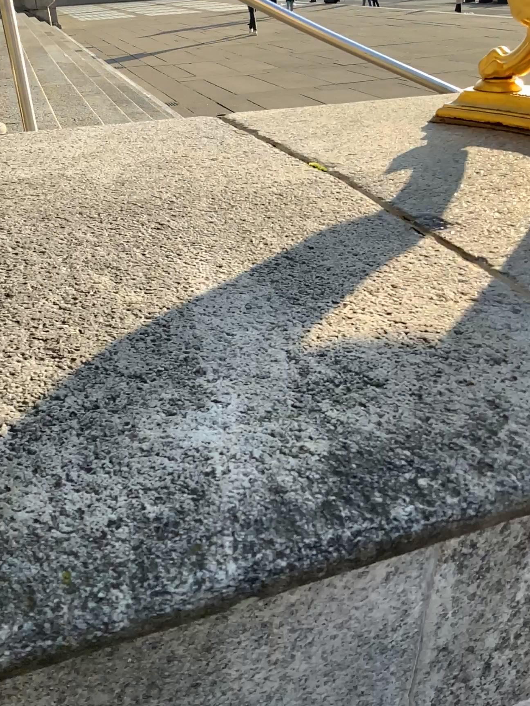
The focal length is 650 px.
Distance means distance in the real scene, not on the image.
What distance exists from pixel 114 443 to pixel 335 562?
19cm

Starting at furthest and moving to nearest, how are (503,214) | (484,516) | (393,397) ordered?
(503,214) → (393,397) → (484,516)

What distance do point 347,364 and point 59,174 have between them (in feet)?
2.53

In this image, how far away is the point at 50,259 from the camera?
799 millimetres

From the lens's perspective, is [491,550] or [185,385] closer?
[185,385]

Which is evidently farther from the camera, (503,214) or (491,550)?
(503,214)

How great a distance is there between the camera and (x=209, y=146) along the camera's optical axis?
1308 mm

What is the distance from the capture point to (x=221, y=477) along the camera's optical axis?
1.58 feet

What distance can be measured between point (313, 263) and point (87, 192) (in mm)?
451

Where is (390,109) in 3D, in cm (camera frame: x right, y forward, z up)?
(32, 165, 62)

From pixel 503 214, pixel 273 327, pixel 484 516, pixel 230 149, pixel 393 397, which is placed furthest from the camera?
pixel 230 149

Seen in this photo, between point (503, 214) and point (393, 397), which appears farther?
point (503, 214)

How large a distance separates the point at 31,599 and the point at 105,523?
0.07 metres

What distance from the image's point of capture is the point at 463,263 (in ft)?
2.58

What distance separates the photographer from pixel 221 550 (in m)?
0.43

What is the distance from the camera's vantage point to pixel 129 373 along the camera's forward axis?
59 cm

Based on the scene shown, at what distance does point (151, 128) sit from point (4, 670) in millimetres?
1332

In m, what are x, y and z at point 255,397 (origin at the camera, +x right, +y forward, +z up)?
(-0.01, 0.56, -0.04)

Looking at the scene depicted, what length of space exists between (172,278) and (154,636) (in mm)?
377

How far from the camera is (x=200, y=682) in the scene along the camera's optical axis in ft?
2.09

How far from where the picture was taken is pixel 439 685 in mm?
821

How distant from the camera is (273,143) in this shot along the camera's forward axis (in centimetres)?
134

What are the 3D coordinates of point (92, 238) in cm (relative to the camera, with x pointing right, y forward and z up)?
(-23, 85, 15)
